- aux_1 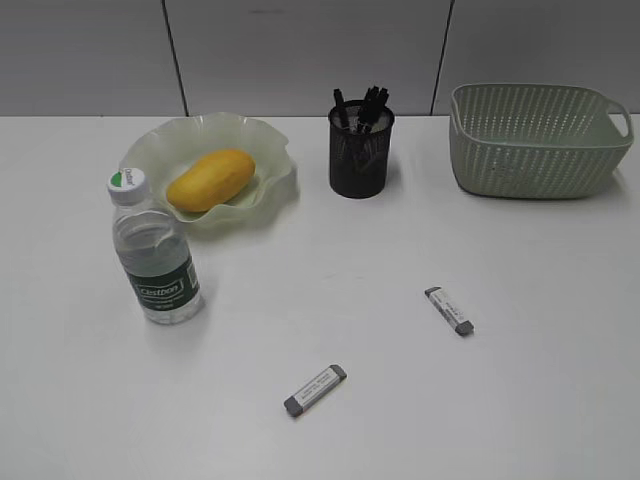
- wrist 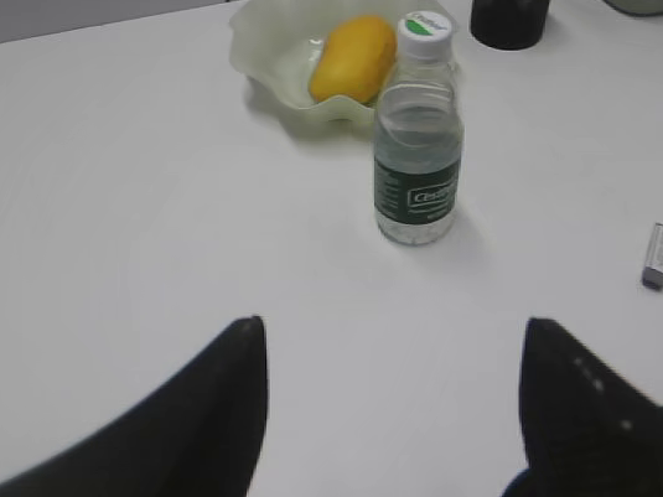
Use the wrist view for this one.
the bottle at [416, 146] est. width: 5.5 centimetres
